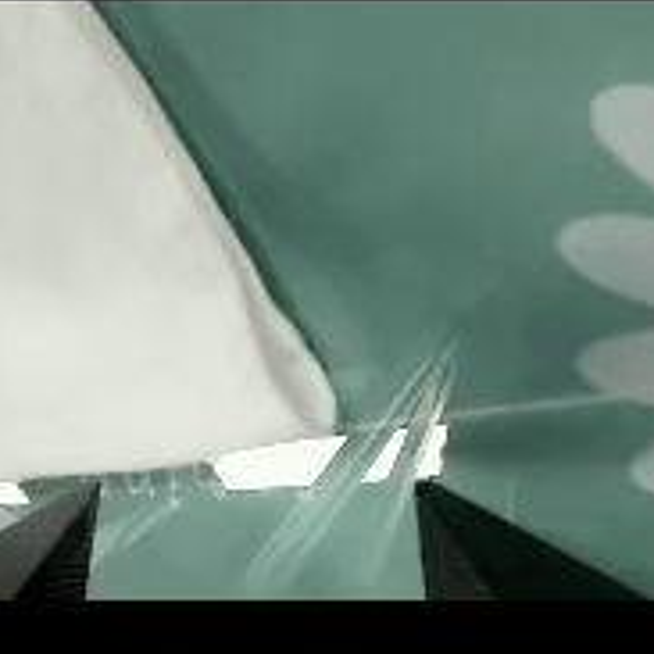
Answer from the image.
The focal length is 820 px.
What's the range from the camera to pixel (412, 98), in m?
roughly 0.148 m

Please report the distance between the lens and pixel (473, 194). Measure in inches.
roughly 6.0 in

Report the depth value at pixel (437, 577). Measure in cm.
roughly 18.3 cm

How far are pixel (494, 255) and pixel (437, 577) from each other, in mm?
roughly 74 mm

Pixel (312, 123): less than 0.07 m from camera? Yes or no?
no

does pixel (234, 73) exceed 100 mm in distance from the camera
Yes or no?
yes

